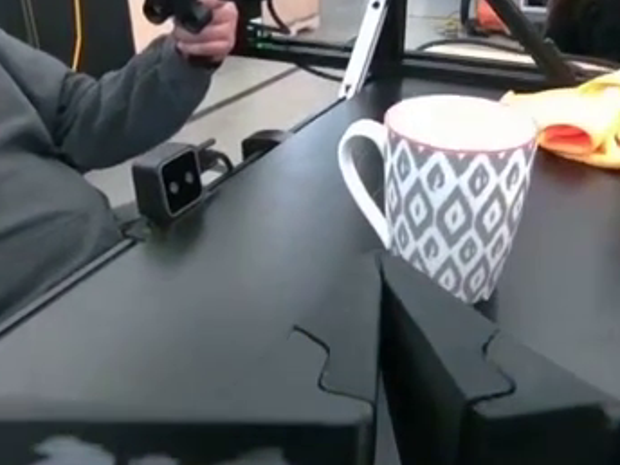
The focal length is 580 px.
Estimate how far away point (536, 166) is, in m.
0.521
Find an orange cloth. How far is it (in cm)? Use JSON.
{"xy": [613, 121], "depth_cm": 53.4}
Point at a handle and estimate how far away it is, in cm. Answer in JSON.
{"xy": [370, 130], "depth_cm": 34.3}
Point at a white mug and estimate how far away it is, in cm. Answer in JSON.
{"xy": [453, 141], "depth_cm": 30.3}
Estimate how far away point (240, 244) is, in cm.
41.3
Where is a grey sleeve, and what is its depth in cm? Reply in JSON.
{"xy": [112, 114], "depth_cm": 83.5}
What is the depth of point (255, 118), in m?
2.977
